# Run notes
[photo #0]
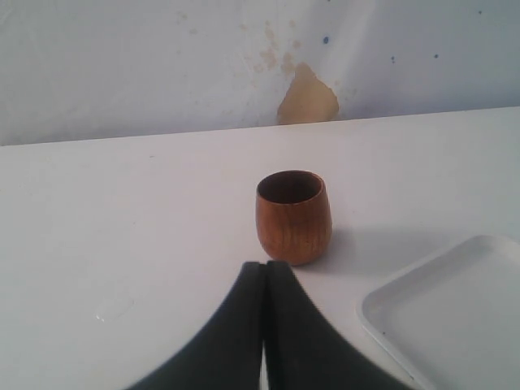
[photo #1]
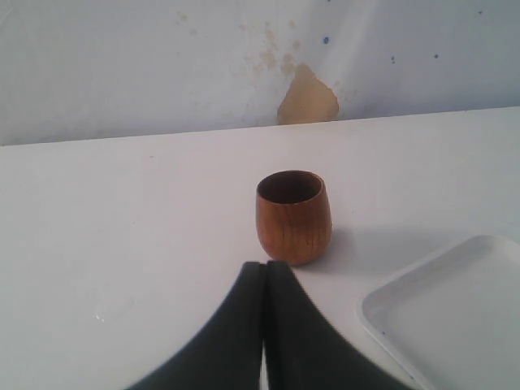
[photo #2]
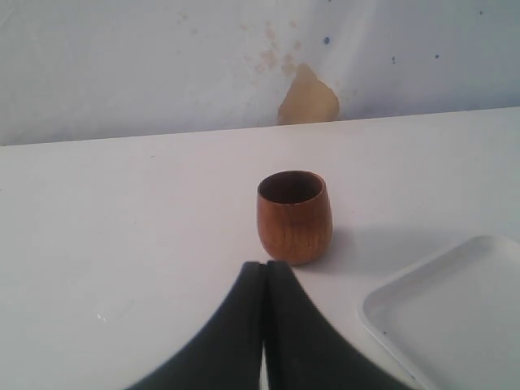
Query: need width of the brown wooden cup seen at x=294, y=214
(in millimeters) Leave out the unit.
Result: 72
